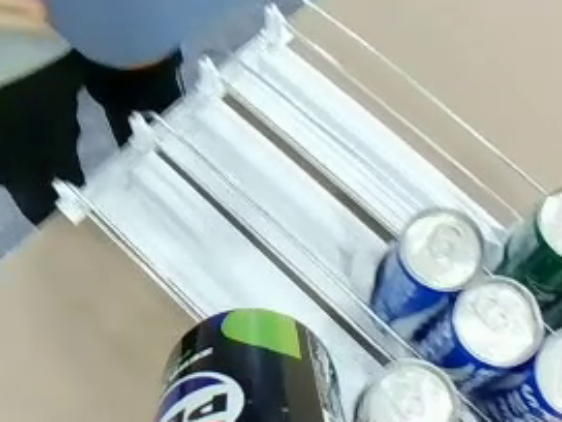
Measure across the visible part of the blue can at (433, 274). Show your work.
Real span: about 4.4 cm
Edges: (397, 242), (455, 295)
Span in the image = sqrt((455 - 397)^2 + (295 - 242)^2) = 79 px
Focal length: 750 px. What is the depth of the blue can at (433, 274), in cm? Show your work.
Depth = focal length * real span / span in the image = 750 * 4.4 / 79 = 41.8 cm
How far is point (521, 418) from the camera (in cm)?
43.2
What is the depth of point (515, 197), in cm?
57.0
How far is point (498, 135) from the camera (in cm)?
58.7
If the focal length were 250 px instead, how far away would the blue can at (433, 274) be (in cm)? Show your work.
Depth = focal length * real span / span in the image = 250 * 4.4 / 79 = 13.9 cm
